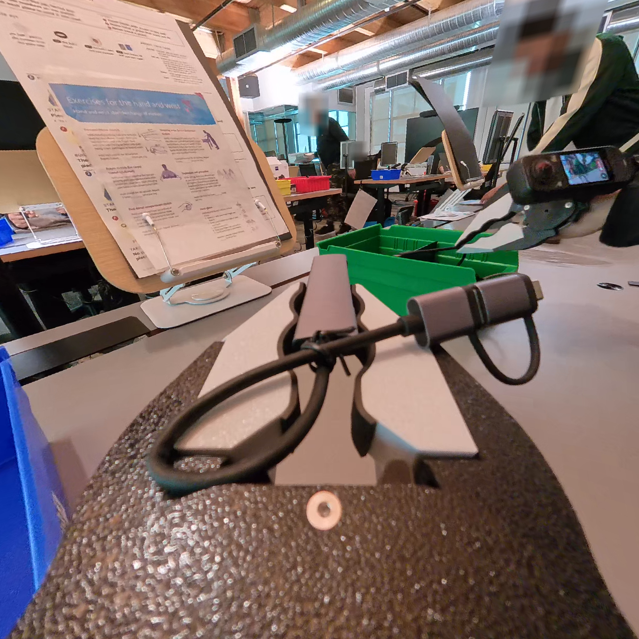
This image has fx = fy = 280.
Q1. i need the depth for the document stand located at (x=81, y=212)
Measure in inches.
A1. 14.4 in

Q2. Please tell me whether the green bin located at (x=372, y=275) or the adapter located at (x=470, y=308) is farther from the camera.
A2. The green bin

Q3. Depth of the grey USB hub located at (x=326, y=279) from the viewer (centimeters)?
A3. 13.8 cm

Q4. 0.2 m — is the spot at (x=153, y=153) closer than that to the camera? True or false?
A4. False

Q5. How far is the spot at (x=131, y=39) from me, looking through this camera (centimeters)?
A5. 45.5 cm

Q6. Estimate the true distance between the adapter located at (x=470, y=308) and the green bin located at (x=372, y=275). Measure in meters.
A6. 0.376 m

